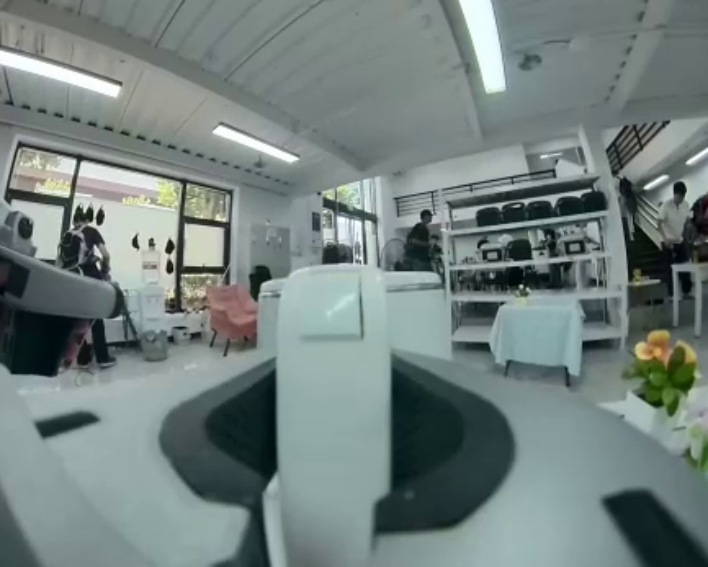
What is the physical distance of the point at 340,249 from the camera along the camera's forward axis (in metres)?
5.400

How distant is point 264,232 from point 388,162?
8.174 ft

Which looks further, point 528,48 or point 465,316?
point 465,316

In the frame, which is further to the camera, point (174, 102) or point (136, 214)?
point (136, 214)

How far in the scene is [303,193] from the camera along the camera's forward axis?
452.2cm

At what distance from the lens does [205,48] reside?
121.1 centimetres

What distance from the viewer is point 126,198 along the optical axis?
8.639 feet

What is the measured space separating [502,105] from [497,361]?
2753mm

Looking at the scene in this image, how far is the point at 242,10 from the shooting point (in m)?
0.947

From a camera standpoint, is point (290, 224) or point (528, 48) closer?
point (528, 48)

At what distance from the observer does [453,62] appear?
4.639ft

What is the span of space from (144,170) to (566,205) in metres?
5.557

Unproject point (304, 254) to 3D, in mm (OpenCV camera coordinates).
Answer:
(-1023, -597, 5050)

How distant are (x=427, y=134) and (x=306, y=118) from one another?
1667 millimetres

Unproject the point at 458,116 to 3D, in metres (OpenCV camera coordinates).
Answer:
(1.314, -1.966, 2.427)

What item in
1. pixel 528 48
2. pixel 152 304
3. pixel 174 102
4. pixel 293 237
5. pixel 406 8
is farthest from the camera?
pixel 293 237

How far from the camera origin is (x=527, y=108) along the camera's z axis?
7.052 ft

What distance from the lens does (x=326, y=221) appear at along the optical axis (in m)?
5.320

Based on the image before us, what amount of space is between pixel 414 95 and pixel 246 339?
3.907m

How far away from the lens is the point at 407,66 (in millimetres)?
1633

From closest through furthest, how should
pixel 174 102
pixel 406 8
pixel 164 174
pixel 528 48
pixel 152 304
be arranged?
pixel 406 8 → pixel 528 48 → pixel 174 102 → pixel 152 304 → pixel 164 174

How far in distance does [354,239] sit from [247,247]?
103.81 inches

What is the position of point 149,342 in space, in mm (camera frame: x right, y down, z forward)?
(-2369, 803, 2435)
